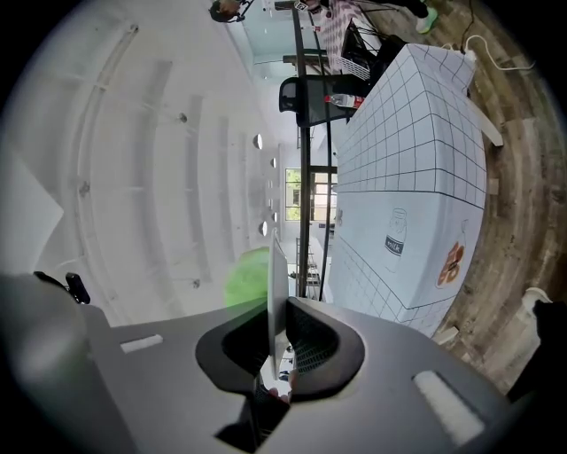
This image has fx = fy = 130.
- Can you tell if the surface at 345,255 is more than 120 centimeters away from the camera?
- no
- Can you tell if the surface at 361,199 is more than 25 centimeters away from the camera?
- yes
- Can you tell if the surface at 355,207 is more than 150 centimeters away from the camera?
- no
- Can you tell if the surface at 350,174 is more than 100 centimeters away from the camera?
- no
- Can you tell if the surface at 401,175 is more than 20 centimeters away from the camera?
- yes
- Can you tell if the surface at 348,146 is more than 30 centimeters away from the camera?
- yes
